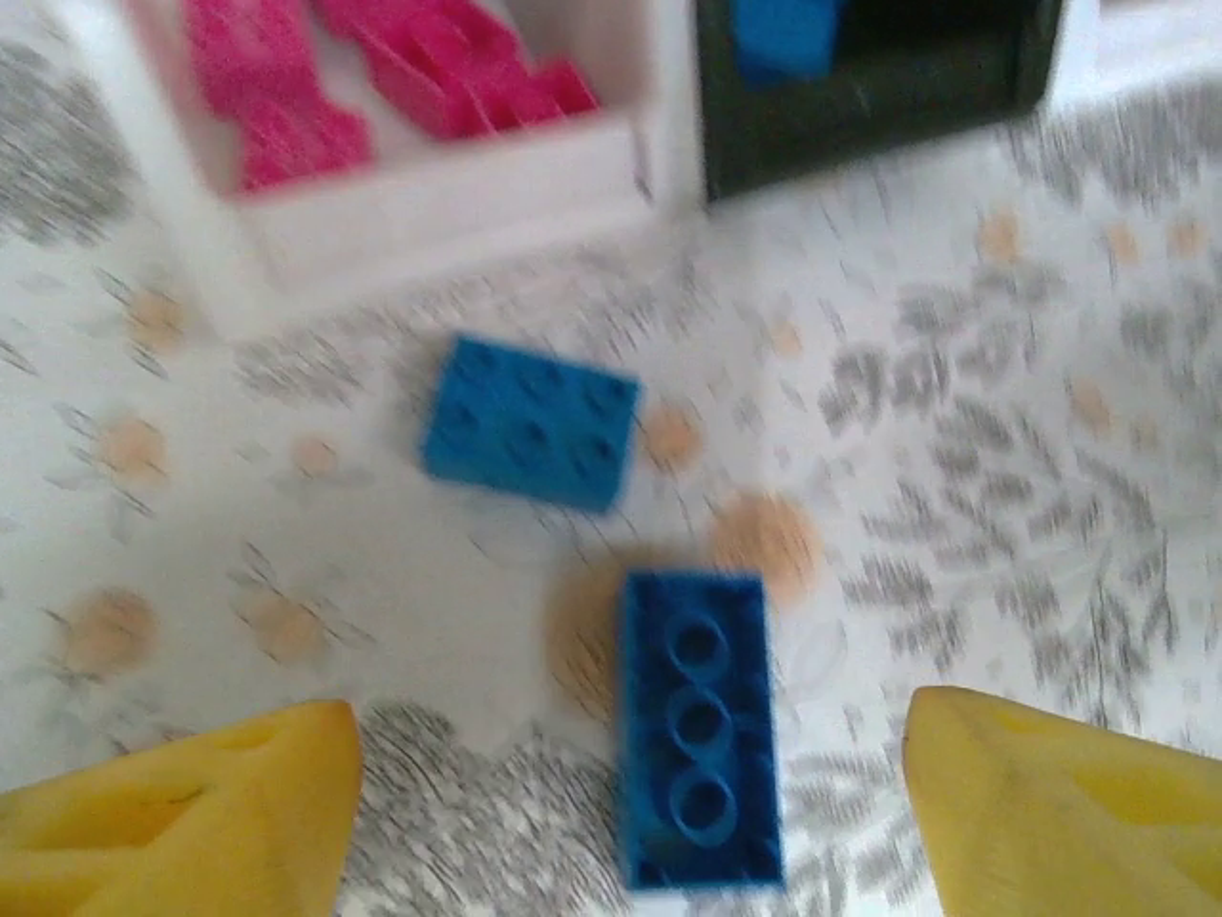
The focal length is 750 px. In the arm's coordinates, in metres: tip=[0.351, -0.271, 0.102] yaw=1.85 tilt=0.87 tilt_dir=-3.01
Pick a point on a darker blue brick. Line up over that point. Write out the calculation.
Darker blue brick: at (697, 755)
Where the gripper would land: (567, 751)
Offset right in the picture ≈ 0.025 m
Offset up in the picture ≈ -0.001 m
Picture right, in the arm's axes = (cos(yaw), sin(yaw)) = (cos(1.85), sin(1.85)) = (-0.276, 0.961)
Picture up, in the arm's axes = (-sin(yaw), cos(yaw)) = (-0.961, -0.276)
Move = offset right × picture right + offset up × picture up = 0.025 × (-0.276, 0.961) + (-0.001) × (-0.961, -0.276) = (-0.006, 0.024) m
New position = tip + move = (0.351, -0.271) + (-0.006, 0.024) = (0.345, -0.247) m
Length of the move = √((-0.006)² + 0.024²) = 0.025 m
Lined up before moving (within 0.02 m)? 0.025 ≥ 0.02, so no
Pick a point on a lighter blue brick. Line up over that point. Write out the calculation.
Lighter blue brick: at (531, 421)
Where the gripper would land: (567, 751)
Offset right in the picture ≈ -0.012 m
Offset up in the picture ≈ 0.071 m
Picture right, in the arm's axes = (cos(yaw), sin(yaw)) = (cos(1.85), sin(1.85)) = (-0.276, 0.961)
Picture up, in the arm's axes = (-sin(yaw), cos(yaw)) = (-0.961, -0.276)
Move = offset right × picture right + offset up × picture up = -0.012 × (-0.276, 0.961) + 0.071 × (-0.961, -0.276) = (-0.065, -0.031) m
New position = tip + move = (0.351, -0.271) + (-0.065, -0.031) = (0.286, -0.302) m
Length of the move = √((-0.065)² + (-0.031)²) = 0.072 m
Lined up before moving (within 0.02 m)? 0.072 ≥ 0.02, so no
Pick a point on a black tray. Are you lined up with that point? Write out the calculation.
Black tray: at (879, 106)
Where the gripper would land: (567, 751)
Offset right in the picture ≈ 0.081 m
Offset up in the picture ≈ 0.169 m
Picture right, in the arm's axes = (cos(yaw), sin(yaw)) = (cos(1.85), sin(1.85)) = (-0.276, 0.961)
Picture up, in the arm's axes = (-sin(yaw), cos(yaw)) = (-0.961, -0.276)
Move = offset right × picture right + offset up × picture up = 0.081 × (-0.276, 0.961) + 0.169 × (-0.961, -0.276) = (-0.185, 0.031) m
New position = tip + move = (0.351, -0.271) + (-0.185, 0.031) = (0.166, -0.240) m
Length of the move = √((-0.185)² + 0.031²) = 0.188 m
Lined up (within 0.02 m)? 0.188 ≥ 0.02, so no
